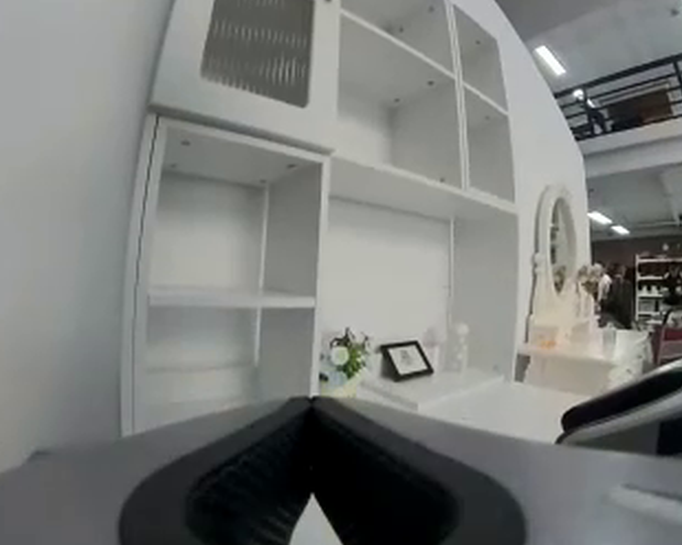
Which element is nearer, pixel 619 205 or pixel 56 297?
pixel 56 297

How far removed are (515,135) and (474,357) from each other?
1.160 metres

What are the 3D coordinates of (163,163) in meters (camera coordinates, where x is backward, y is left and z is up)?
(-0.540, 0.325, 0.198)

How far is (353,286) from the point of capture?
0.883 meters

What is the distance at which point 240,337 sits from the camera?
0.695m

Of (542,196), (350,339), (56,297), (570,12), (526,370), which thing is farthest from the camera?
(570,12)

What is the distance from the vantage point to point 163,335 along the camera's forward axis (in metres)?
0.600

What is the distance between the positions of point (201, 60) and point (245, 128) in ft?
0.390

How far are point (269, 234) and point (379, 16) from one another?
81.0 centimetres

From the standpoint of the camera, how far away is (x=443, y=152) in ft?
2.638

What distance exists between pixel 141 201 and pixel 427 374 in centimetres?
85.9

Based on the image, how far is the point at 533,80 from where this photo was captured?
1.755 meters

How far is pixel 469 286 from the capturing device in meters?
1.074

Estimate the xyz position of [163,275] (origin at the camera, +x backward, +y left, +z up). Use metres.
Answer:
(-0.600, 0.346, -0.011)

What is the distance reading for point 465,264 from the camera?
3.567ft

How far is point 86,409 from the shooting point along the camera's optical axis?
513mm

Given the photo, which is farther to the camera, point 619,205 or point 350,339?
point 619,205

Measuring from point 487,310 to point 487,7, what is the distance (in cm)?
168.5

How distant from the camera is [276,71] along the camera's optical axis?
1.500 ft

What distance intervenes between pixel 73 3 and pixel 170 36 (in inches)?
15.75

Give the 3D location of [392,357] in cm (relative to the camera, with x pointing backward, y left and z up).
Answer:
(-92.4, -14.5, -23.8)

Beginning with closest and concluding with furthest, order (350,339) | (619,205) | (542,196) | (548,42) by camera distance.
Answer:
(350,339)
(542,196)
(548,42)
(619,205)

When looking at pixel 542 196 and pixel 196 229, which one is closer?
pixel 196 229
